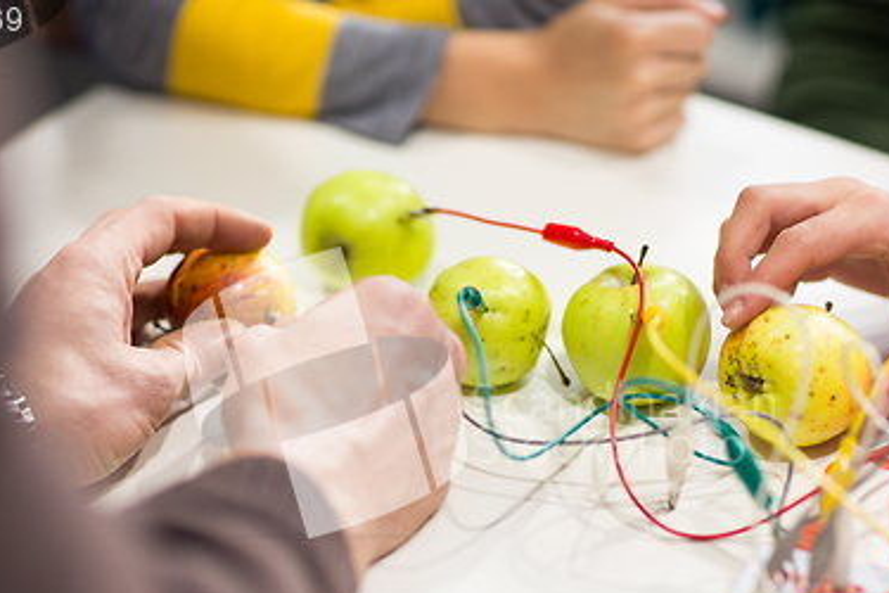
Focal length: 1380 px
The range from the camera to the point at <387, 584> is 58.2 cm.
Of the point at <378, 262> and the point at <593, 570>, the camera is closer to the point at <593, 570>.
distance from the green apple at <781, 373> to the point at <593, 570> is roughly 12.0 cm
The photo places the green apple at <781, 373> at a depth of 60.6 cm.
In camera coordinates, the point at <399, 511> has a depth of 59.2 cm.
